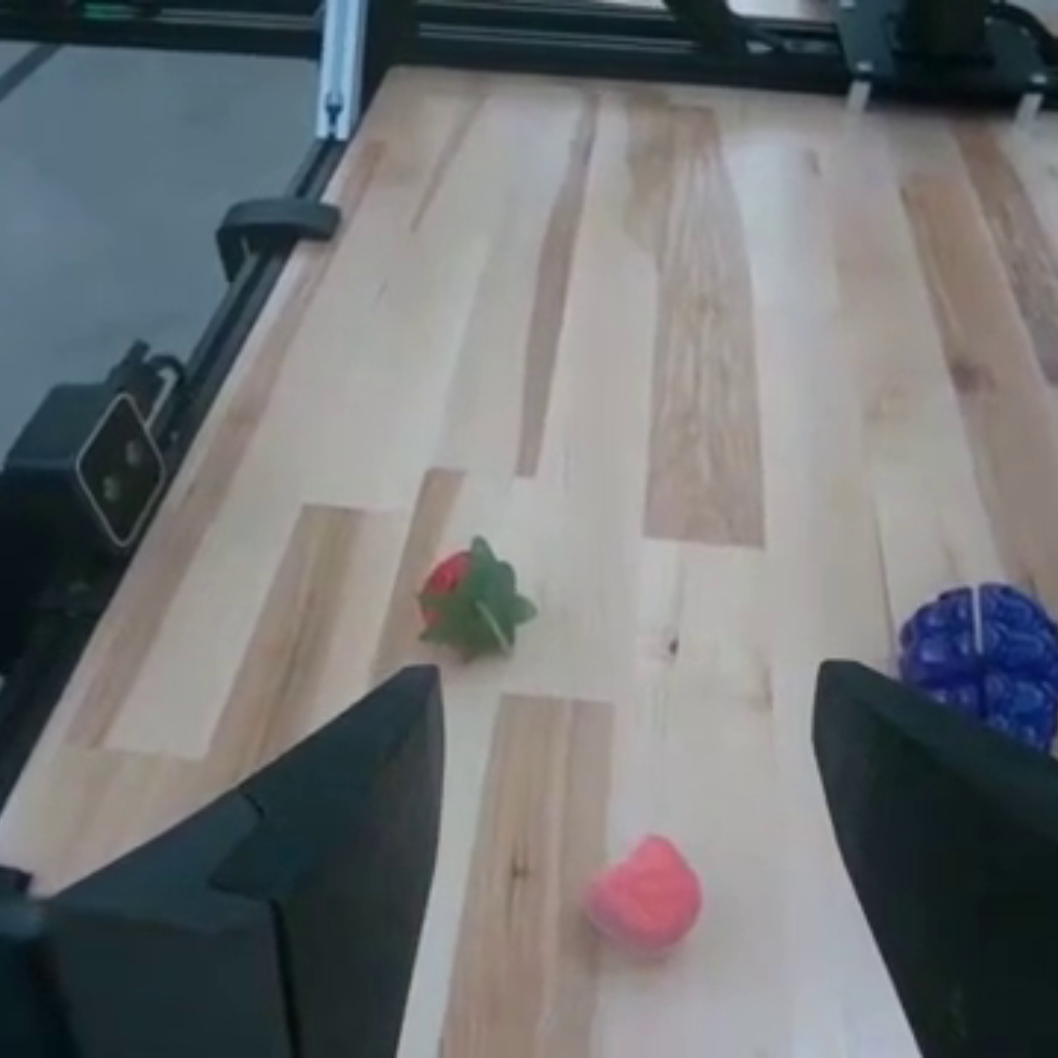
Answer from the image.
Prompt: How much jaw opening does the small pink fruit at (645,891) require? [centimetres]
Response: approximately 2.7 centimetres

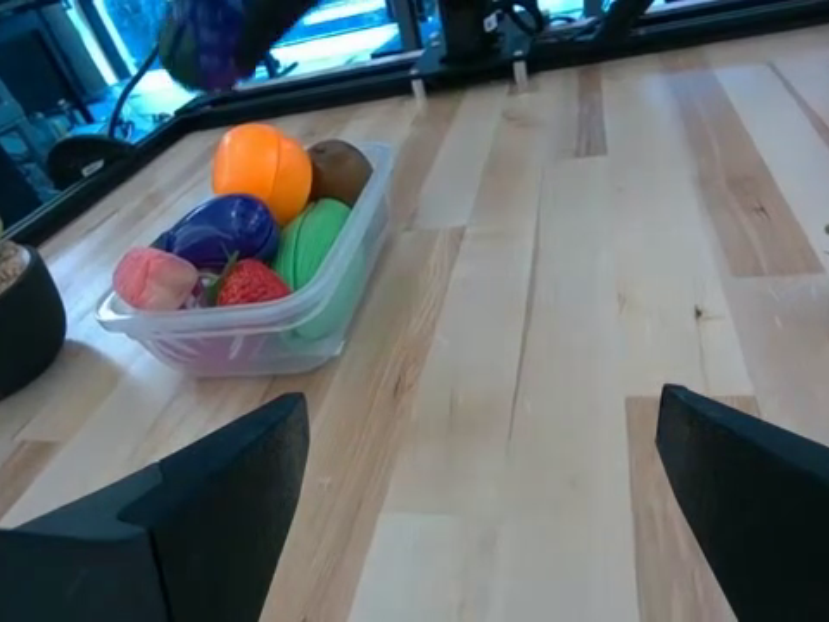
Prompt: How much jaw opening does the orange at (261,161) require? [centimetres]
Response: approximately 3.6 centimetres

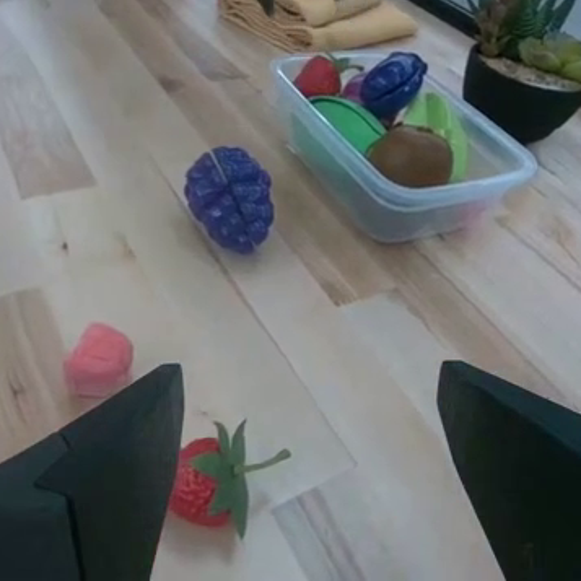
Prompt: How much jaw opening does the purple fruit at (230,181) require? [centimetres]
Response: approximately 5.8 centimetres

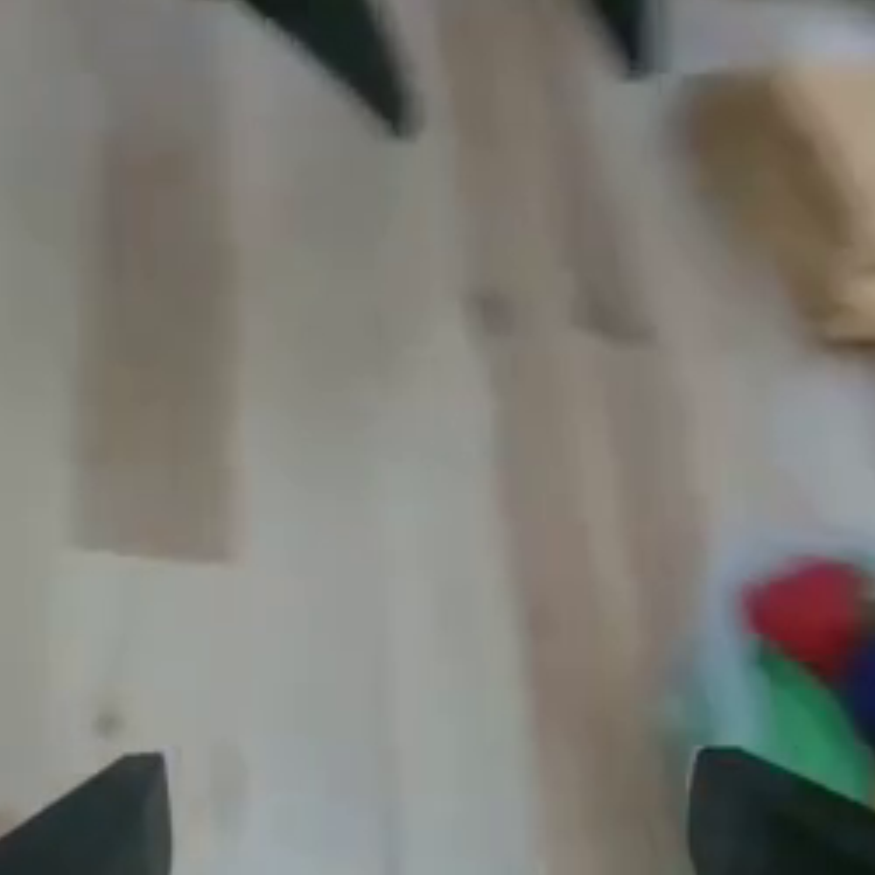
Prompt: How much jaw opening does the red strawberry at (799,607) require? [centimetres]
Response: approximately 2.9 centimetres

